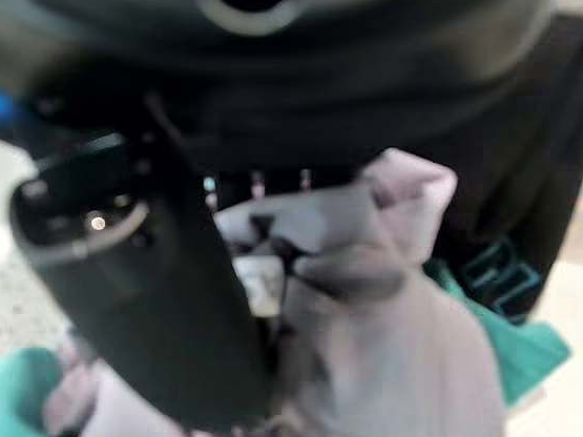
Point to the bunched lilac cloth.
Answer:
(396,346)

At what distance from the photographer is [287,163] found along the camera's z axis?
75 millimetres

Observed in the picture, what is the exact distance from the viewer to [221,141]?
0.065 m

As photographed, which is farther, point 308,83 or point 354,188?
point 354,188

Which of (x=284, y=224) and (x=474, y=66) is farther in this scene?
(x=284, y=224)

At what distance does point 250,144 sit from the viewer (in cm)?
6.6

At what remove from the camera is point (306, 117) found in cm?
6.0

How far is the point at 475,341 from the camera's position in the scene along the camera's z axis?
0.091 m

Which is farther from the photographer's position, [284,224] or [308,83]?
[284,224]

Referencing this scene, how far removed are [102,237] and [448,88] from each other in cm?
6.3

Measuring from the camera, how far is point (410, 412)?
0.084m

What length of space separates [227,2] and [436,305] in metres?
0.085

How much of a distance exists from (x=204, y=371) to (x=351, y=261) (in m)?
0.048

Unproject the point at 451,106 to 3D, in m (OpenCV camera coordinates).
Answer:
(0.029, -0.020, 0.060)

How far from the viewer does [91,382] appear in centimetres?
10.9

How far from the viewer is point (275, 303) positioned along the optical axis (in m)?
0.087

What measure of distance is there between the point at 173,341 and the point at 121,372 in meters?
0.015

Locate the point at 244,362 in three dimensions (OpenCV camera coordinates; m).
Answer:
(-0.012, 0.038, 0.080)
